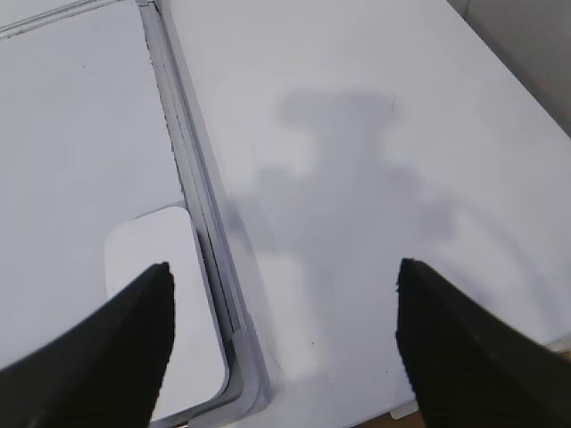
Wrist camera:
Euclidean distance to the eraser at (178, 245) from fingertips (millimetres) ... 211
